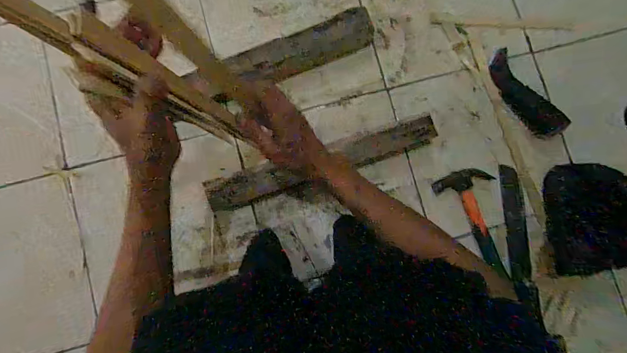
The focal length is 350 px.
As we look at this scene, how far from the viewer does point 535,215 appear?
62.4 cm

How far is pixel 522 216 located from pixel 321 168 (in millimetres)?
373

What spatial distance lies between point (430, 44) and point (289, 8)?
0.282m

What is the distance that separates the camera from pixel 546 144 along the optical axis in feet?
2.064

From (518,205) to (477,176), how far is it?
0.088 metres

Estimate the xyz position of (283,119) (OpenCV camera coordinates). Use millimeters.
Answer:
(-55, -104, 627)

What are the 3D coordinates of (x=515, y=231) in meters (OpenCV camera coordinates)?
(0.362, 0.099, 0.622)

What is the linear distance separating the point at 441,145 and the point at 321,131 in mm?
220

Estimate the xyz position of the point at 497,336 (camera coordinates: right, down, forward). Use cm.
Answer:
(26.7, 23.2, 51.2)

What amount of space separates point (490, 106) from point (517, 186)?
15.7 centimetres

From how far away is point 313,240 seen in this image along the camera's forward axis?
0.627 metres

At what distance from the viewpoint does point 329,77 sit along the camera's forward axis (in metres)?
0.633

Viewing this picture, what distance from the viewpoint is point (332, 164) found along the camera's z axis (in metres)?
0.629

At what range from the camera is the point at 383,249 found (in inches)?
23.83

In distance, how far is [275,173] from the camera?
0.627 m

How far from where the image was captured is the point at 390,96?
2.131 feet

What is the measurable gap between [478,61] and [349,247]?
42.7 centimetres

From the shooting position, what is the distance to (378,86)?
25.51 inches
